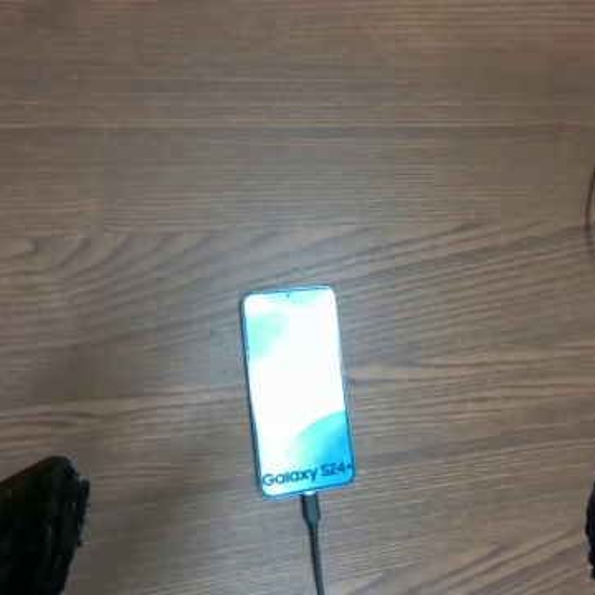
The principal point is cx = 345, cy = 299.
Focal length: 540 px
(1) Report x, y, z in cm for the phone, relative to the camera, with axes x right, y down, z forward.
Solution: (-3.7, 6.4, 42.4)
